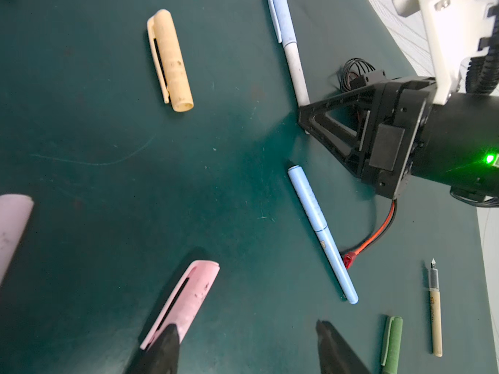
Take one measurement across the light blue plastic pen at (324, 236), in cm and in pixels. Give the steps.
Actual size ≈ 13.8 cm
Edges: (293, 166), (355, 303)
Size in pixels = √((355 - 293)² + (303 - 166)²) = 150 px
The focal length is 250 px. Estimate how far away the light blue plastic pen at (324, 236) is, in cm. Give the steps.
Depth = focal length × actual size / size in pixels = 250 × 13.8 / 150 = 23.0 cm
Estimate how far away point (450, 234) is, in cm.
47.0
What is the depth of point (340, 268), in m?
0.228
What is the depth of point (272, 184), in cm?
20.3
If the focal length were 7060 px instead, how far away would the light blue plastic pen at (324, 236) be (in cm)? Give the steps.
Depth = focal length × actual size / size in pixels = 7060 × 13.8 / 150 = 649.5 cm
